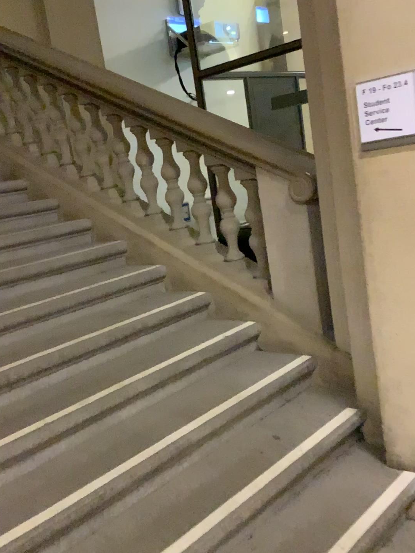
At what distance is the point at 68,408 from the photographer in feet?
7.94

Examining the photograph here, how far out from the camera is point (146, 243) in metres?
3.78

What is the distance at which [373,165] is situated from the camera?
2.30m

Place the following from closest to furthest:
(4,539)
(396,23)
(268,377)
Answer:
(4,539) → (396,23) → (268,377)

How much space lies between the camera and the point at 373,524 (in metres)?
2.23

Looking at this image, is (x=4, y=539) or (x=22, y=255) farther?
(x=22, y=255)

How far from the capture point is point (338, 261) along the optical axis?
8.40ft

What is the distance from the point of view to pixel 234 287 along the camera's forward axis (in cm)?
338

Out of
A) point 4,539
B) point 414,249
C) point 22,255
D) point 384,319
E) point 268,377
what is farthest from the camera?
point 22,255

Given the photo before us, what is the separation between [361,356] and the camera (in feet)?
8.46

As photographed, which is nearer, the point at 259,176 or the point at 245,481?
the point at 245,481

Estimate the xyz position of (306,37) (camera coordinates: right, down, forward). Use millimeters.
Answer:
(400, -967, 2532)

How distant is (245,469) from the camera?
2375mm

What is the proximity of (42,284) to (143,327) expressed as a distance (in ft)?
2.09

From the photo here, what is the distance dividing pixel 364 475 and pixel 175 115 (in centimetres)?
214

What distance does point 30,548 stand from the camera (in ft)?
6.29

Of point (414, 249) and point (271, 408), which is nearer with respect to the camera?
point (414, 249)

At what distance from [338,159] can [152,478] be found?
1.44 metres

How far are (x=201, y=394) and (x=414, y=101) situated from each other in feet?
4.86

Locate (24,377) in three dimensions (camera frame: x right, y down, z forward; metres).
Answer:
(-0.78, 0.43, 2.60)

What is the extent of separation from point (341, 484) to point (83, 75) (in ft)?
9.54

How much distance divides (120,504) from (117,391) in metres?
0.57

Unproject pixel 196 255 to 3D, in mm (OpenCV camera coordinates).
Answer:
(-66, -123, 3579)
